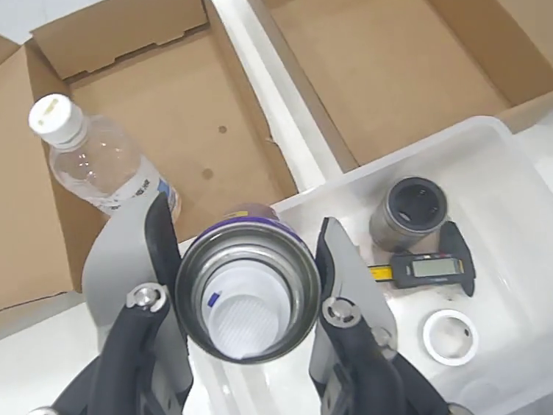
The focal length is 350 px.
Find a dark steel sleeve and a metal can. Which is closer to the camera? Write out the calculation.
Dark steel sleeve: at (407, 213), depth ≈ 30.8 cm
Metal can: at (245, 291), depth ≈ 10.3 cm
Comparison: 10.3 < 30.8
Answer: metal can
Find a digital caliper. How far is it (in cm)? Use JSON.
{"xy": [429, 269], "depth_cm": 32.4}
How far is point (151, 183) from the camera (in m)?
0.303
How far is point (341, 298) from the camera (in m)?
0.099
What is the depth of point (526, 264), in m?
0.312
